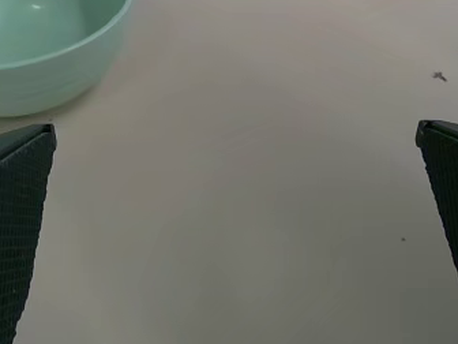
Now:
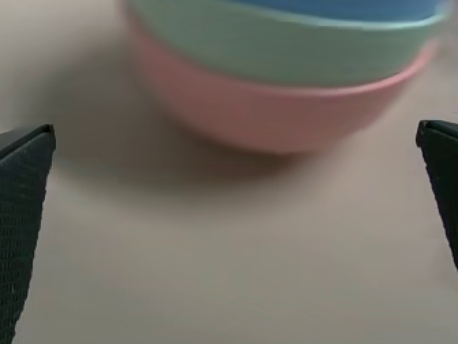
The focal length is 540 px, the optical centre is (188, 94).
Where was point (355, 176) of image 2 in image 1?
out of view
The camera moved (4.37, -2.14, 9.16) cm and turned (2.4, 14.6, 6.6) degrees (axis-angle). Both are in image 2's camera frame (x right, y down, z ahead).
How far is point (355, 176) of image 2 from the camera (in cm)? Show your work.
In image 1: out of view, so can't triangulate
Depth by eye ≈ 22.3 cm
